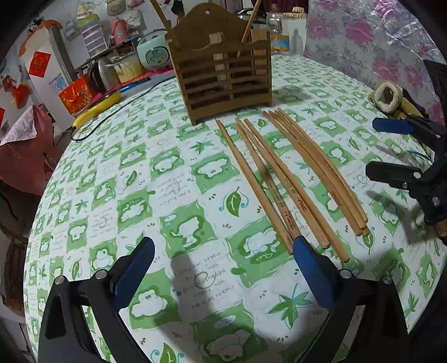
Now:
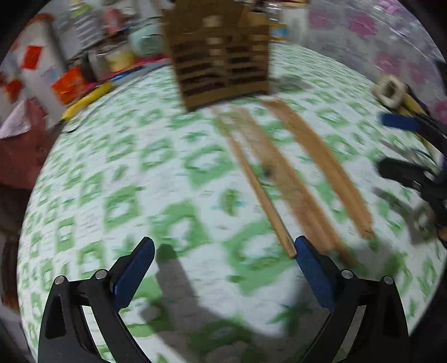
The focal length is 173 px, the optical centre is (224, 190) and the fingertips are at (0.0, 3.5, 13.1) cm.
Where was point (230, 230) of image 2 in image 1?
[234, 228]
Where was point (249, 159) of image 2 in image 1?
[251, 166]
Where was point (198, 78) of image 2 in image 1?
[204, 92]
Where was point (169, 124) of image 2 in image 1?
[178, 134]
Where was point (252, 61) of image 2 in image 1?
[255, 74]
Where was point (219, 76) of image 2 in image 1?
[224, 89]
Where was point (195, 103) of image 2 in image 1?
[202, 115]
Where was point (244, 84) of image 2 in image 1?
[247, 97]
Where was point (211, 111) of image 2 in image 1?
[217, 123]
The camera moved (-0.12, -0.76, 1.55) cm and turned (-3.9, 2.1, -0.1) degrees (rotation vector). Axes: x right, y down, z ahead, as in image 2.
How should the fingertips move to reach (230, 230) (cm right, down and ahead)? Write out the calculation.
In image 1: (234, 228)
Lens distortion: small
Corrected for the turn = (234, 228) rotated by (3.9, -2.1, 0.1) degrees = (228, 216)
Parallax in y = 216 - 230 = -14 px
Pixels from centre = 216 - 190 = 26 px
Depth = (focal length * move down - pixels from centre * move ahead) / parallax = (173 * (-0.76) - 26 * 1.55) / (-14) = (-131.48 - 40.3) / (-14) = -171.78 / (-14) = 12.3 cm
Right of the camera = (x - centre x) * depth / focal length = (230 - 224) * 12.3 / 173 = 0.4 cm
Down from the camera = (y - centre y) * depth / focal length = (230 - 190) * 12.3 / 173 = 2.8 cm
From the fingertips = (right, down, depth) - fingertips = (0.4, 2.8, 12.3) - (0.0, 3.5, 13.1) = (0.4, -0.7, -0.8) cm
Between the fingers? yes
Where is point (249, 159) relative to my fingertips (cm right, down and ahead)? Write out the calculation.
In image 1: (251, 166)
Lens distortion: small
Corrected for the turn = (251, 166) rotated by (3.9, -2.1, 0.1) degrees = (245, 154)
Parallax in y = 154 - 159 = -5 px, too small to triangulate
Depth by eye ~ 16.0 cm
Right of the camera = (x - centre x) * depth / focal length = (249 - 224) * 16.0 / 173 = 2.3 cm
Down from the camera = (y - centre y) * depth / focal length = (159 - 190) * 16.0 / 173 = -2.9 cm
From the fingertips = (right, down, depth) - fingertips = (2.3, -2.9, 16.0) - (0.0, 3.5, 13.1) = (2.3, -6.4, 2.9) cm
Between the fingers? no
